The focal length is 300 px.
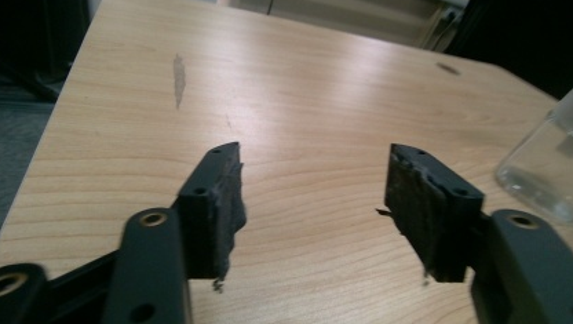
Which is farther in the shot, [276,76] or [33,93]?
[33,93]

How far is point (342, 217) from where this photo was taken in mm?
181

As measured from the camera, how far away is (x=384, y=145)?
0.262m

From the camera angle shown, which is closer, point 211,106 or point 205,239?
point 205,239

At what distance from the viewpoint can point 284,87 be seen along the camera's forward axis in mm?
289

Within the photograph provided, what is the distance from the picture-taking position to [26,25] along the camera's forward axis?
93.9 cm

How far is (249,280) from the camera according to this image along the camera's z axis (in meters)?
0.134

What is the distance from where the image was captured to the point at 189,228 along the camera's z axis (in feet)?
0.238

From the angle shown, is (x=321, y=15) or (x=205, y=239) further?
(x=321, y=15)

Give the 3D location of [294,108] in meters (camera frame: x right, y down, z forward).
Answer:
(0.007, -0.047, 0.263)

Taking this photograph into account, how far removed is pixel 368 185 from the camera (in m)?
0.212

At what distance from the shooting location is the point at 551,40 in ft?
2.963

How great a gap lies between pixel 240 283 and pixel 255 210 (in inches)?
1.69

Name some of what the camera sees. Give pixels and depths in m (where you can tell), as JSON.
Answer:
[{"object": "clear glass jar", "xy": [542, 167]}, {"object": "worktop", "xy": [303, 84], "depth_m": 0.307}]

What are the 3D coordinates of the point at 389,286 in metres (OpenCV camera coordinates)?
(0.053, 0.064, 0.153)

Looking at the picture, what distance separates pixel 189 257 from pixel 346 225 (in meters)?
0.119

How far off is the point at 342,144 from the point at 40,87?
1.203 m

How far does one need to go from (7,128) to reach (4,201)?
0.298 meters
